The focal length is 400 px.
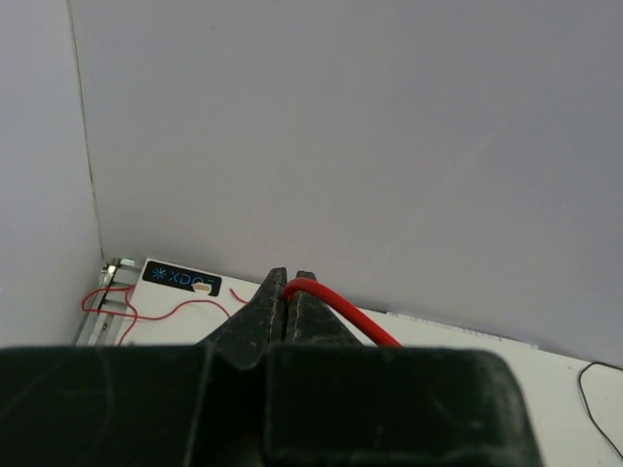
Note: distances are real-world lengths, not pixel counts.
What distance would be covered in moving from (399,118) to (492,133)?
0.09m

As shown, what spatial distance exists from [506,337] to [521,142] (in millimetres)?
461

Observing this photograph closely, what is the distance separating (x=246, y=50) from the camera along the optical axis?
0.33 metres

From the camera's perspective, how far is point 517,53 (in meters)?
0.32

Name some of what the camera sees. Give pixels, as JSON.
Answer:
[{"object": "red cable", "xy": [349, 312]}]

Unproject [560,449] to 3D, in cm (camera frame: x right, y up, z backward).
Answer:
(40.0, -34.6, -63.1)

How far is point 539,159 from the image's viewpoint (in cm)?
40.6

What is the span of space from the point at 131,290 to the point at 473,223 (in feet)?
1.54

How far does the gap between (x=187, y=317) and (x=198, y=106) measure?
306 mm

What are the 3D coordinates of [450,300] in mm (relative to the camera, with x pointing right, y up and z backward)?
(225, -109, -641)

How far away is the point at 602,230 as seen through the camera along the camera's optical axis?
0.48m

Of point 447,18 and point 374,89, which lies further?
point 374,89

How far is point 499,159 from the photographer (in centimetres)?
40.9

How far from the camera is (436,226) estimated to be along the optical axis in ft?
1.65

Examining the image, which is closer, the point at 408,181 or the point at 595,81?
the point at 595,81

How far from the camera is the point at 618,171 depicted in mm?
411

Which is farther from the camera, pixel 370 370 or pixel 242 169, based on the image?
pixel 242 169

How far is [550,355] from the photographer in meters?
0.74
